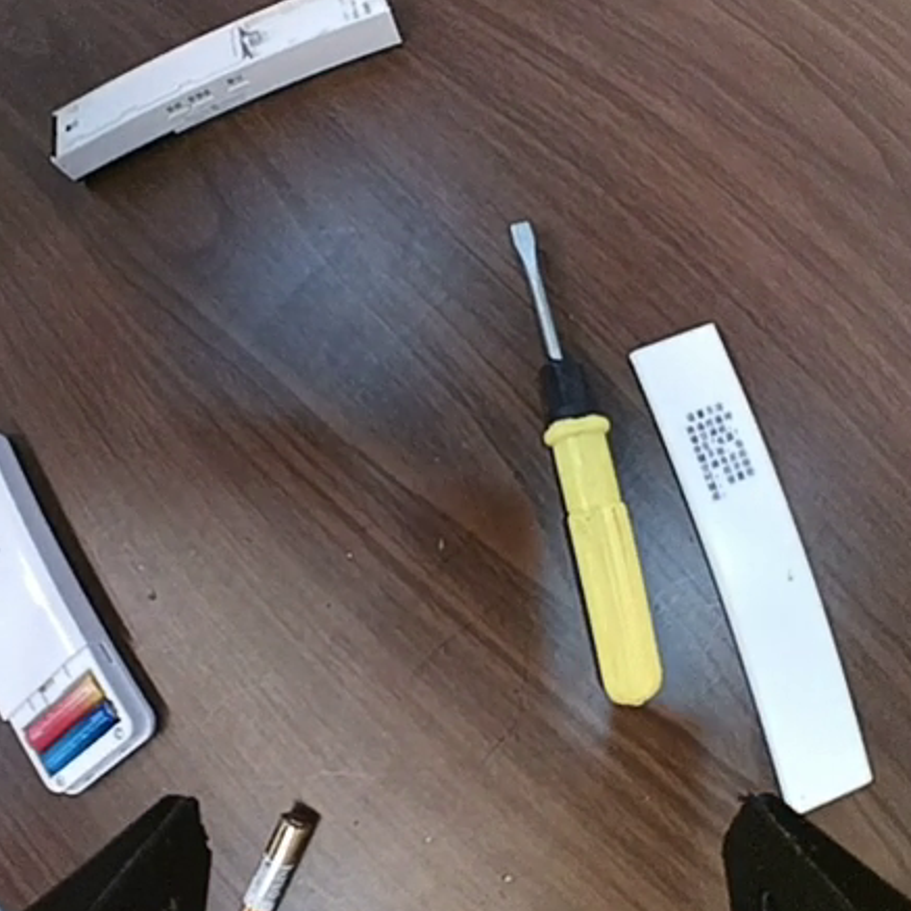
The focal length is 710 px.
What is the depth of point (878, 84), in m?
0.213
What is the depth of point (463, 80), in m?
0.240
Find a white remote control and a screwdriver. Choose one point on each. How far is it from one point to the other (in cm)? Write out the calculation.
White remote control: pixel (688, 378), depth ≈ 20.4 cm
Screwdriver: pixel (578, 430), depth ≈ 19.4 cm
Difference in the image plane ≈ 3.9 cm
Depth difference = 20.4 − 19.4 = 1.0 cm
Straight-line distance = √(difference in the image plane² + depth difference²) = √(3.9² + 1.0²) = 4.0 cm
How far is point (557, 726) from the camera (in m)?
0.198
